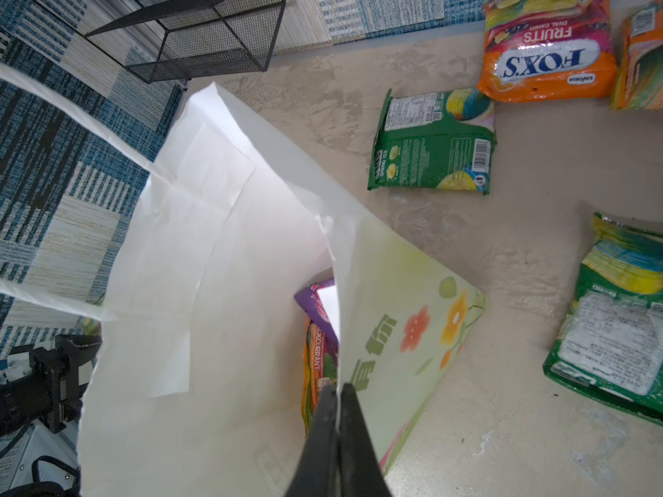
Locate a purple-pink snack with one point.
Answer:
(315, 301)

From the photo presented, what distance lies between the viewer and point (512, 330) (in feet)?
0.926

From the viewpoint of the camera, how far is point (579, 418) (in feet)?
0.808

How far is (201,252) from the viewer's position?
17.9cm

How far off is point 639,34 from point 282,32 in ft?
1.692

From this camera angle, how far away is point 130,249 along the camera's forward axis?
0.163 meters

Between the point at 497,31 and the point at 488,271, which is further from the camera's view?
the point at 497,31

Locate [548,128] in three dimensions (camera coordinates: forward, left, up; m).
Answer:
(0.315, -0.249, 0.130)

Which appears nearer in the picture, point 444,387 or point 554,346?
point 554,346

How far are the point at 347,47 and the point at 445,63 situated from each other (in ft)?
0.597

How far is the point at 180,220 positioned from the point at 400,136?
0.291m

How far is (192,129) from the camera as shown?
152mm

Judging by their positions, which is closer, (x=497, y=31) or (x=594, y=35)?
(x=594, y=35)

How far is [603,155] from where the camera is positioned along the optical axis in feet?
0.937

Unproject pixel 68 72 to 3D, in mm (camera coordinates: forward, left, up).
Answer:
(554, 517, 324)

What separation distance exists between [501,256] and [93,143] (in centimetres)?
79.0

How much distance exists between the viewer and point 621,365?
220 mm

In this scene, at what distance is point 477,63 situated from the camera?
14.64 inches
